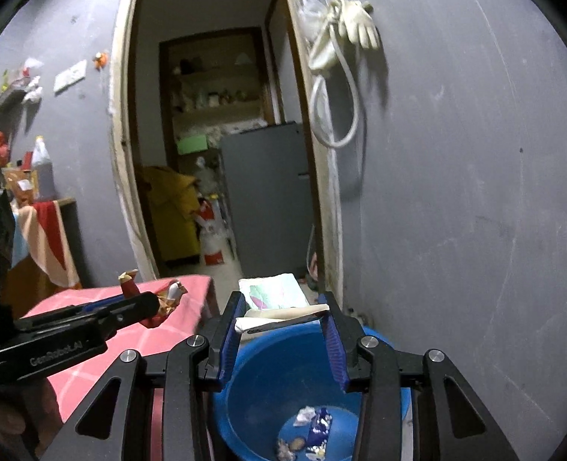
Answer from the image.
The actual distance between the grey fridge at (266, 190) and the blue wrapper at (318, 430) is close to 101.5 centimetres.
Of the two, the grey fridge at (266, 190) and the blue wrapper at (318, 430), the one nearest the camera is the blue wrapper.
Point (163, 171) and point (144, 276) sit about 108.1 centimetres from each other.
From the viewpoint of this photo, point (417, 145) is 48.9 centimetres away.
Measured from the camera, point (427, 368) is 5.5 centimetres away.
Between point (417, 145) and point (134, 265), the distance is 98.5 centimetres.
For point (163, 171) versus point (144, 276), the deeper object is point (163, 171).
